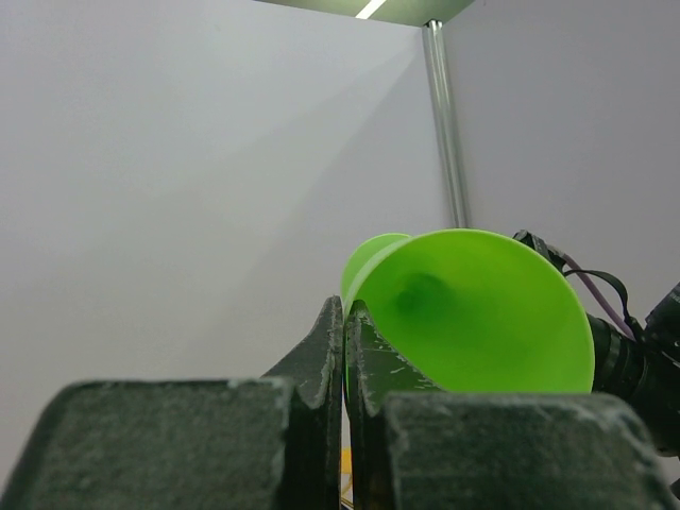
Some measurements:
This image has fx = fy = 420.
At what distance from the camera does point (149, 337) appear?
62.2 centimetres from the camera.
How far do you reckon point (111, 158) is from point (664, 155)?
I get 82.1 centimetres.
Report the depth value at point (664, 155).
About 61.3 centimetres from the camera.
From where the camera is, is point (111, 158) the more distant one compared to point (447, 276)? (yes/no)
yes
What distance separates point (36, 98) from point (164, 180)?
The distance is about 18.9 centimetres.
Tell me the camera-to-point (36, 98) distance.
Roughly 56.0 centimetres from the viewpoint.
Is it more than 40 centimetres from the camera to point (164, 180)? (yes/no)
yes
